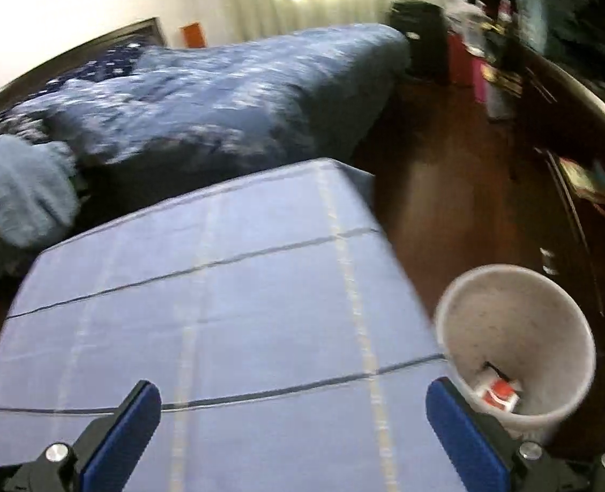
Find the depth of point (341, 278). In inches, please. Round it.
The camera is 12 in from point (341, 278).
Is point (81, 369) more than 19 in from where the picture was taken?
no
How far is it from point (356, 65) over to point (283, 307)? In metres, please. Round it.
Close to 0.93 m.
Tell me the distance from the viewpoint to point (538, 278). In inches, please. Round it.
That's 14 in.
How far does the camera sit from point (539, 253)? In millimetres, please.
That's 813 mm.
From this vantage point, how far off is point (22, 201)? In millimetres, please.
I'd estimate 597 mm.
